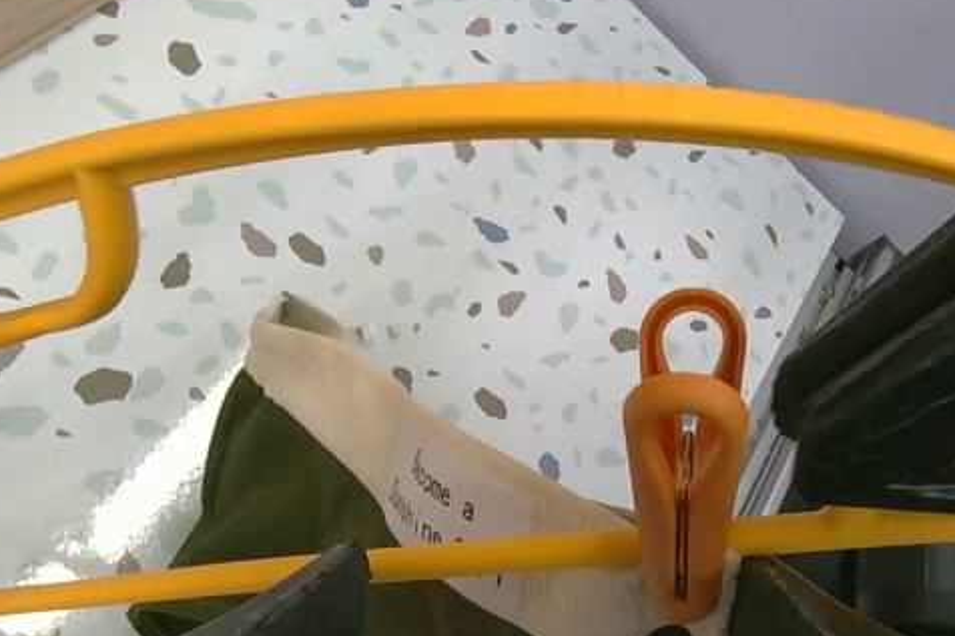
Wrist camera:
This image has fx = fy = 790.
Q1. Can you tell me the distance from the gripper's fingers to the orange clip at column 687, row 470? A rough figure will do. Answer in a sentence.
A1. From the fingertips, the distance to the orange clip at column 687, row 470 comes to 4 cm.

